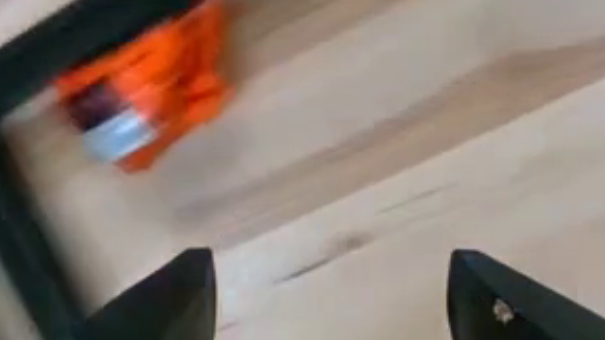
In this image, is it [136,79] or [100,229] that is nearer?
[136,79]

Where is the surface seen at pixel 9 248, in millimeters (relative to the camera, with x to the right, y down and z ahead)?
(-122, 33, 281)

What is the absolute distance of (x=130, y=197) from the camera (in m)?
0.28

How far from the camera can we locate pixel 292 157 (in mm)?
263

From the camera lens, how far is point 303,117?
0.26 m

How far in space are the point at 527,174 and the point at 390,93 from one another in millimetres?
57

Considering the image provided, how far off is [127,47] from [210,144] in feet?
0.17

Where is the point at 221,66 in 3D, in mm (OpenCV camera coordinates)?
(-31, -40, 261)

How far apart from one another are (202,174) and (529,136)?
0.12 metres

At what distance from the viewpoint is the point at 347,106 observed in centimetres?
25.6

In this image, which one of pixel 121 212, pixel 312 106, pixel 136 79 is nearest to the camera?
pixel 136 79

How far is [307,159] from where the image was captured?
262mm

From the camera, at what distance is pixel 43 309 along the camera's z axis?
11.16 inches

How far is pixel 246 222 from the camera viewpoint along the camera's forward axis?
0.888ft

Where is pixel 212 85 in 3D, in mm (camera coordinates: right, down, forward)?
(-33, -31, 251)

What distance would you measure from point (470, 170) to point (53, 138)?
16.7cm

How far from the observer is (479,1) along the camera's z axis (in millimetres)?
241

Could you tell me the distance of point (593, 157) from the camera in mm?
243

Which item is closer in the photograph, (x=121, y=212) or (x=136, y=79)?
(x=136, y=79)

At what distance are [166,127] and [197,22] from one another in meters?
0.04

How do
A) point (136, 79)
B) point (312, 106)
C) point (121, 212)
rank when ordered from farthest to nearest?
point (121, 212), point (312, 106), point (136, 79)

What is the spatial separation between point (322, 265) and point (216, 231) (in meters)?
0.04

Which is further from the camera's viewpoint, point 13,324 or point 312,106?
point 13,324
